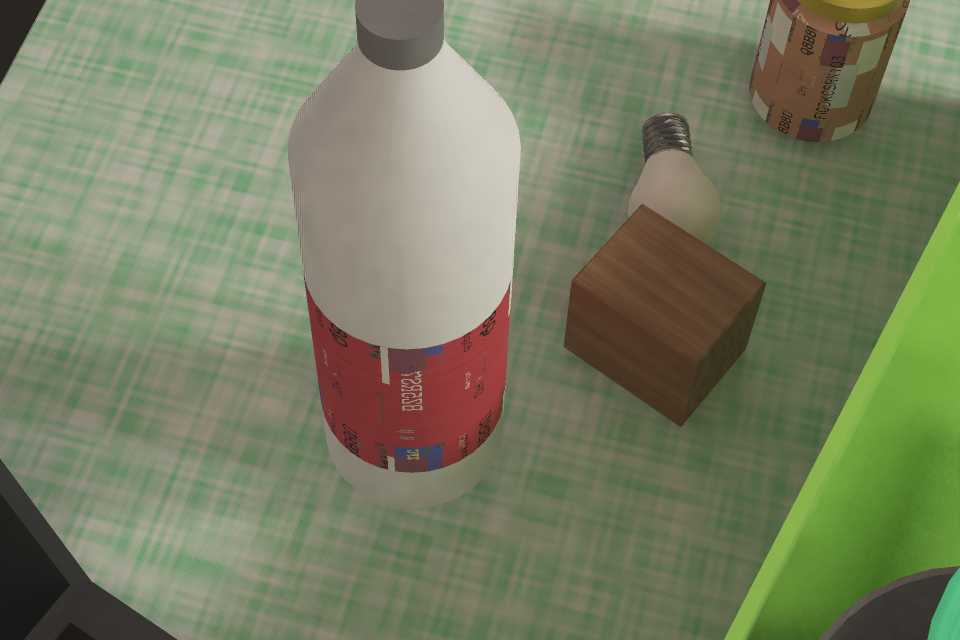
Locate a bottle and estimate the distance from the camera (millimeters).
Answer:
(407,256), 609 millimeters

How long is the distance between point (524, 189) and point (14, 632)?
353mm

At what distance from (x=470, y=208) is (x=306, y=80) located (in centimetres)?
35.8

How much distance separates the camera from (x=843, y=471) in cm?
81.1

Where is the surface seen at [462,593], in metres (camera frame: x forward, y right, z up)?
(0.779, -0.008, -0.129)

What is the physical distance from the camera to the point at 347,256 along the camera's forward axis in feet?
2.029

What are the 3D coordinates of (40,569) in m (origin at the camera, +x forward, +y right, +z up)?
(0.735, -0.195, -0.111)

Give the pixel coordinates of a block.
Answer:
[661,313]

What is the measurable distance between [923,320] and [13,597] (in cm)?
47.0

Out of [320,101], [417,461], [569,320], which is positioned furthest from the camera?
[569,320]

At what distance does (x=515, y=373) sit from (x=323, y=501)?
0.118 m

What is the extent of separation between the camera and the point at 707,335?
0.777 m

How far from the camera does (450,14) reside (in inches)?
37.86

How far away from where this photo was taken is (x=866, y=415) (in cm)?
82.7

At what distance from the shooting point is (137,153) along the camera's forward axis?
907 millimetres

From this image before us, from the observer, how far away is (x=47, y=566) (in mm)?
738

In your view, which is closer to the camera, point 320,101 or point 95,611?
point 320,101

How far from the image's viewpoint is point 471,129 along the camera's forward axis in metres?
0.592

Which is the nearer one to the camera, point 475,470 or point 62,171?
point 475,470
